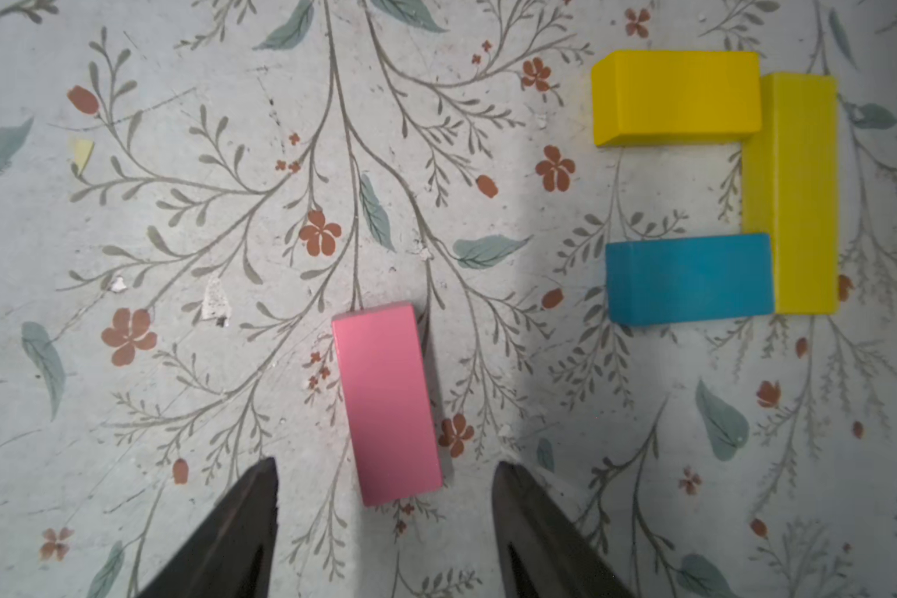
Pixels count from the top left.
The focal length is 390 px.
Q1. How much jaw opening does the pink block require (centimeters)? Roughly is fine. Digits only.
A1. 3

